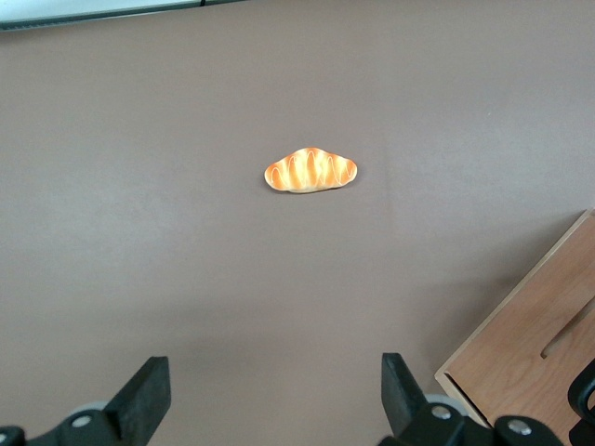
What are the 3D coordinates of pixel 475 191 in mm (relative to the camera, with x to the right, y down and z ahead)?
(259, -54, 531)

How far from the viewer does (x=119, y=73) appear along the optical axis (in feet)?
1.86

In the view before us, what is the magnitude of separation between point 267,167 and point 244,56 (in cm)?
17.8

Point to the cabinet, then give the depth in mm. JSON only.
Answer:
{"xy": [531, 352], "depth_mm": 403}

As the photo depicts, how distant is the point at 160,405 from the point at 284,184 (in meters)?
0.41

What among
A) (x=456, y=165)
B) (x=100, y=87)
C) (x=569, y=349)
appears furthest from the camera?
(x=100, y=87)

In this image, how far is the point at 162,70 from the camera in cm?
56.4

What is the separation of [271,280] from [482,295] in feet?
1.03

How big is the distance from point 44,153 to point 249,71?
1.165 feet

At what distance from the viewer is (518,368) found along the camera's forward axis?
40.1 centimetres

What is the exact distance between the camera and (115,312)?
565mm

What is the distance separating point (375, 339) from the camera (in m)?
0.54

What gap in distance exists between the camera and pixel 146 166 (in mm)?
563

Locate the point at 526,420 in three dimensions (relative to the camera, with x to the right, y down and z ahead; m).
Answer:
(0.061, 0.052, 0.096)

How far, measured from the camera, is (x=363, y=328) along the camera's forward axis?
0.54 meters

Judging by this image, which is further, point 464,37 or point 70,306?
point 70,306

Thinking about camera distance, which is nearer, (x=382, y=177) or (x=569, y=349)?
(x=569, y=349)

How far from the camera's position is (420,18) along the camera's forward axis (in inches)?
21.22
